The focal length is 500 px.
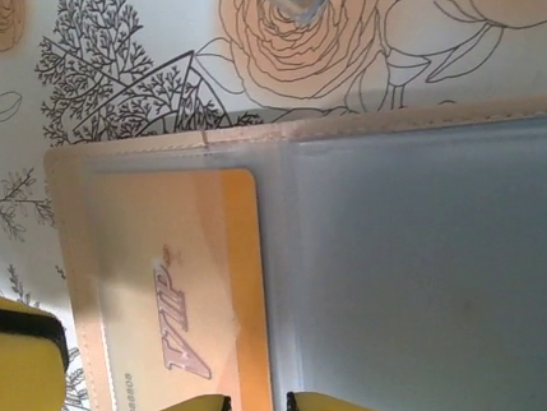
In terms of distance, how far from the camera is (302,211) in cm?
9.8

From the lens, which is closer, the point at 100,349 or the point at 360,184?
the point at 360,184

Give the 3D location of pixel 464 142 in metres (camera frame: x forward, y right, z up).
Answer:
(0.088, 0.033, 0.011)

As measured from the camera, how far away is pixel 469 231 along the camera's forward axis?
8.5cm

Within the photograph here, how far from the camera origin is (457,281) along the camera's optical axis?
0.09 metres

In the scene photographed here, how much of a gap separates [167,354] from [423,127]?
8.3 centimetres

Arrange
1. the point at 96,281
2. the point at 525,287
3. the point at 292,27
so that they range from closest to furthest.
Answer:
the point at 525,287
the point at 292,27
the point at 96,281

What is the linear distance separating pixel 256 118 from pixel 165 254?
0.131 feet

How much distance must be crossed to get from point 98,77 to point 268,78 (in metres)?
0.05

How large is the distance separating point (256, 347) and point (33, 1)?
11.8cm

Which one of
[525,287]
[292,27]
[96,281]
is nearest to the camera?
[525,287]

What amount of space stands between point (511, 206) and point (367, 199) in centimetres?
2.4

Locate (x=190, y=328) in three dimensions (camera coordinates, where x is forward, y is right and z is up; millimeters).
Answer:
(120, -20, -30)

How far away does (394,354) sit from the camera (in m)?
0.09

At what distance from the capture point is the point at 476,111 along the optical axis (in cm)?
8.7

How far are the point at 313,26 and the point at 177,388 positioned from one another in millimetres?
93

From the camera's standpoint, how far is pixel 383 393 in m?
0.10

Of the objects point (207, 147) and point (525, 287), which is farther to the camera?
point (207, 147)

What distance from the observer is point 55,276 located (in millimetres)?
161

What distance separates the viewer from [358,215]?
0.307ft

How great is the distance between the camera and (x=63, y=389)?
0.338 feet

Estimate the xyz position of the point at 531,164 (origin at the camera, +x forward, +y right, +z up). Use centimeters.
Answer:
(8.2, 4.1, 0.7)

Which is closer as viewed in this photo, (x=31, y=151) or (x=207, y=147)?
(x=207, y=147)
